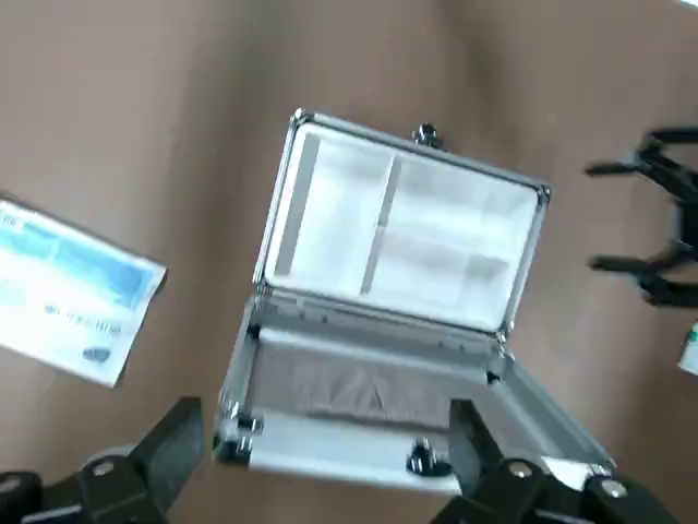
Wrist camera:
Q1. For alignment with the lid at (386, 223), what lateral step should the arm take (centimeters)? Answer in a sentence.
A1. The left-right offset of the lid at (386, 223) with respect to the end effector is 3.8 cm right.

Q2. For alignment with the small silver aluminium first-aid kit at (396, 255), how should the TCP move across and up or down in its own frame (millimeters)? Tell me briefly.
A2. It's 48 mm right and 29 mm up.

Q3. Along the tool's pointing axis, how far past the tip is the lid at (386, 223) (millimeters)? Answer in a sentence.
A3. The forward offset of the lid at (386, 223) from the gripper's fingertips along the tool axis is 263 mm.

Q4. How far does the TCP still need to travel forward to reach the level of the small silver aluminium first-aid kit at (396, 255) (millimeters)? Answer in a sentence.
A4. To be level with the small silver aluminium first-aid kit at (396, 255), the gripper must still advance 267 mm.

